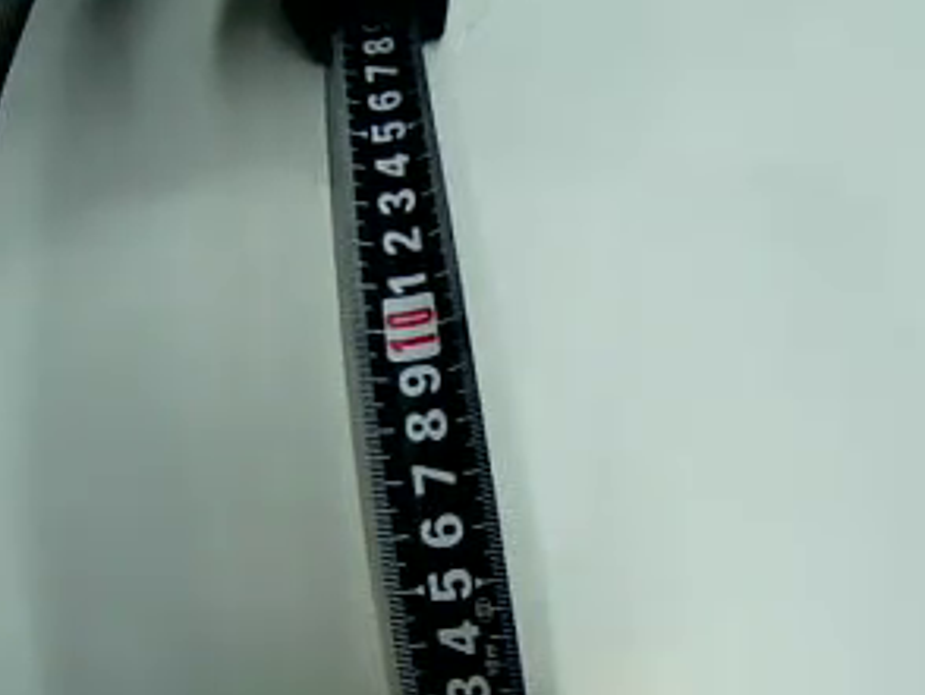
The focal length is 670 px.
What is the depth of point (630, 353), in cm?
14.2
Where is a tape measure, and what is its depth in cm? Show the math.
Location: (429, 492)
Endpoints: (358, 452), (483, 432)
Apparent span = √((483 − 358)² + (452 − 432)²) = 127 px
Actual span ≈ 2.4 cm
Distance from the camera = focal length × actual span / apparent span = 670 × 2.4 / 127 = 12.7 cm
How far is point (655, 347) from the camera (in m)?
0.14
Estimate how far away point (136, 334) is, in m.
0.15
